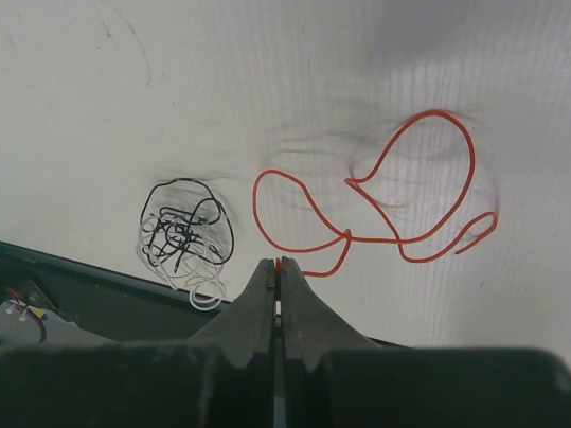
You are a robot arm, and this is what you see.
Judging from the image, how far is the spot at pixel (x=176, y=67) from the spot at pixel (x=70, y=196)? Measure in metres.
roughly 0.186 metres
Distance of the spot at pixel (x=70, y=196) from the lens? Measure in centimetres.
roughly 33.7 centimetres
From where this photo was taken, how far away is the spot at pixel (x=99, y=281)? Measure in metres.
roughly 0.435 metres
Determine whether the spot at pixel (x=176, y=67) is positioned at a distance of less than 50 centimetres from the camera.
yes
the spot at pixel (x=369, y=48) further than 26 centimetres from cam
no
